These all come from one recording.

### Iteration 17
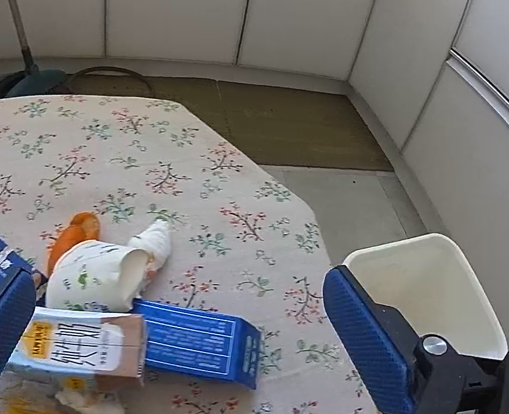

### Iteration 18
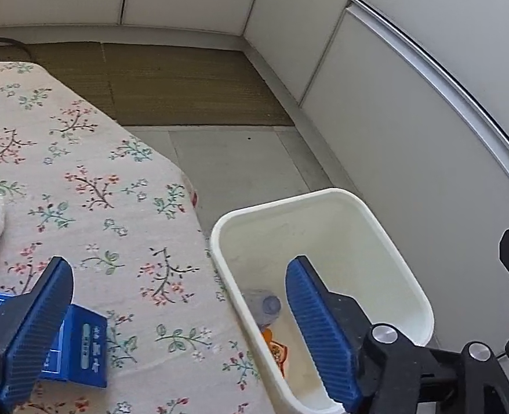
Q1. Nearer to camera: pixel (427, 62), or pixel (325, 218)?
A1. pixel (325, 218)

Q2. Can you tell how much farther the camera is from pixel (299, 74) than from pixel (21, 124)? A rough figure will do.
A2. around 54 cm

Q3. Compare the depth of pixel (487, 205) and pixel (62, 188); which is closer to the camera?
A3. pixel (62, 188)

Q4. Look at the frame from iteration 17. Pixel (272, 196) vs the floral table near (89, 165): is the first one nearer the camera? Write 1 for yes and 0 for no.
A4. 0

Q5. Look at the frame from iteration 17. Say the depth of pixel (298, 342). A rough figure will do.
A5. around 32 cm

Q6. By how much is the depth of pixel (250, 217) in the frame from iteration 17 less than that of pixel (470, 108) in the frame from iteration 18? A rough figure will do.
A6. 8 cm

